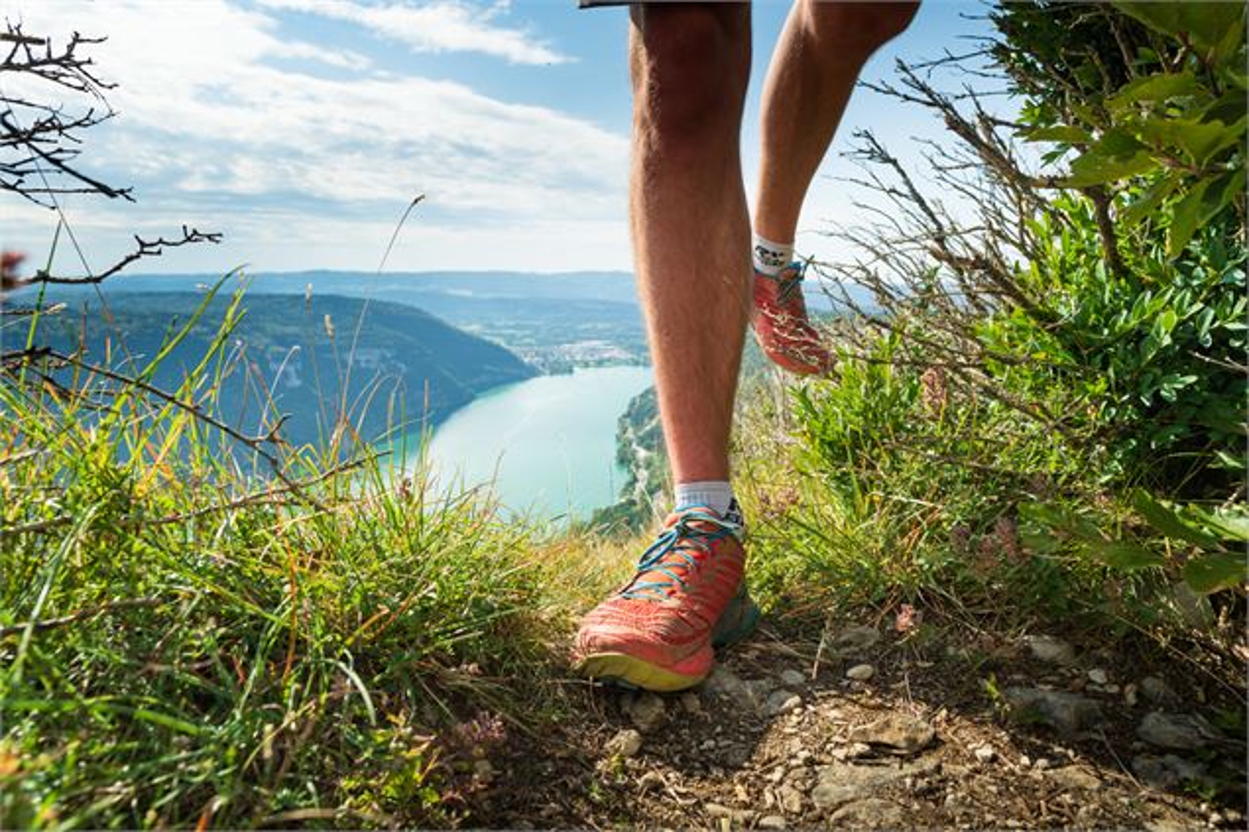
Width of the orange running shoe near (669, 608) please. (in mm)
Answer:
97
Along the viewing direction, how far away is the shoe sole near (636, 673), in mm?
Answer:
888
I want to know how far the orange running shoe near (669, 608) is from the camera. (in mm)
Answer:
942
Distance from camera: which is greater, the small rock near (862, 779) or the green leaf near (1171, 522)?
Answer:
small rock
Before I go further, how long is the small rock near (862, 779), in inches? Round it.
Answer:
4
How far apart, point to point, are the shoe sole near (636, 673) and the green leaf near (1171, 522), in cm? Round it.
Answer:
42
